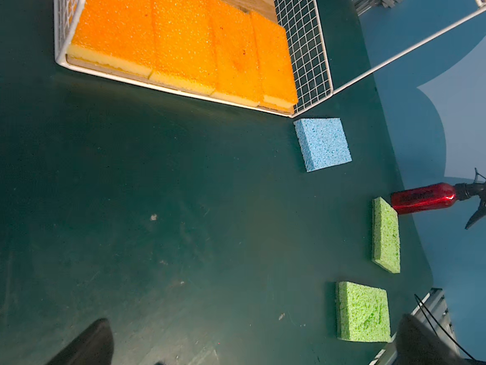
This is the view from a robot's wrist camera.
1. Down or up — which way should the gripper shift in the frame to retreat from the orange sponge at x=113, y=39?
Down.
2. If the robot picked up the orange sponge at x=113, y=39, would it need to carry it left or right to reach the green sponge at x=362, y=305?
Right.
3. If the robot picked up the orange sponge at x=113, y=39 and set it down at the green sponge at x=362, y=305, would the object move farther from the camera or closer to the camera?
Farther.
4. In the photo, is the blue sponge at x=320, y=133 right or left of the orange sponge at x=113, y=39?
Right.
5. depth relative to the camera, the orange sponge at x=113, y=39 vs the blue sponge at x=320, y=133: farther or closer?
Closer.
